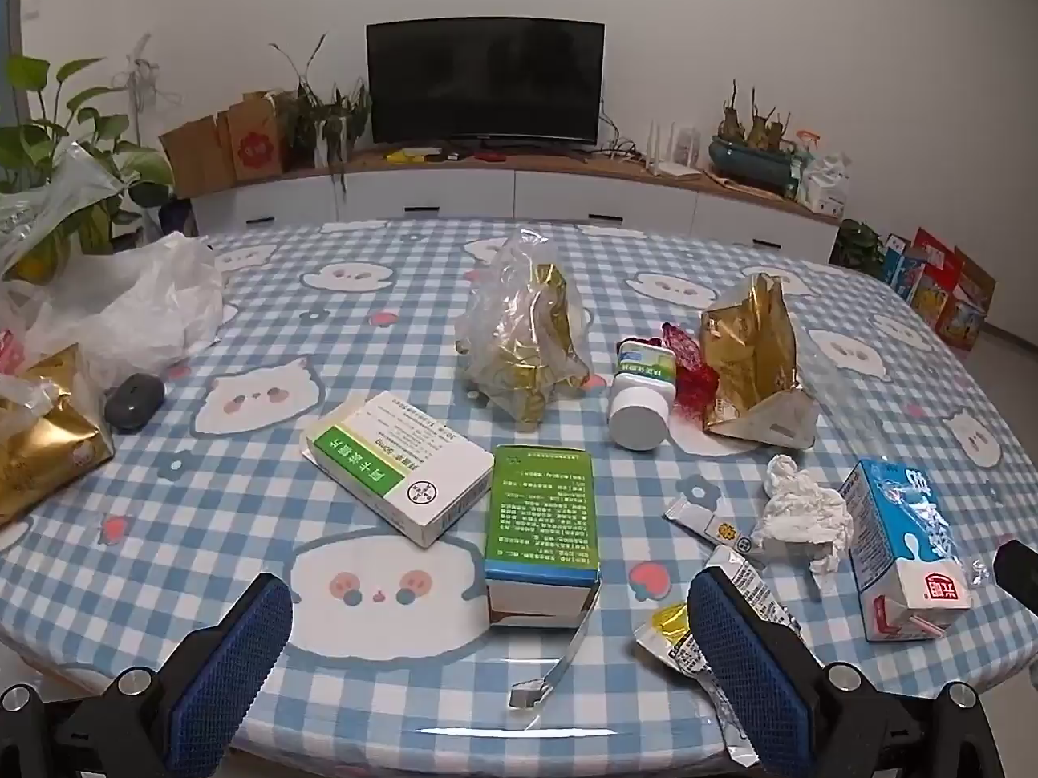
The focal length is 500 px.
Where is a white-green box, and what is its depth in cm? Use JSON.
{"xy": [400, 471], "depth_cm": 26.3}
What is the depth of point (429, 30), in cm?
109.3
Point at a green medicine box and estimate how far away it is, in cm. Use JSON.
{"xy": [545, 528], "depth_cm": 20.5}
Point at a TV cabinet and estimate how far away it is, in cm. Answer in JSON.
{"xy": [492, 190], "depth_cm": 136.0}
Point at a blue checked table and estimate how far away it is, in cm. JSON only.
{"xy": [188, 495], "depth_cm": 27.4}
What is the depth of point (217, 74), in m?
1.212
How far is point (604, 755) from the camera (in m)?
0.177
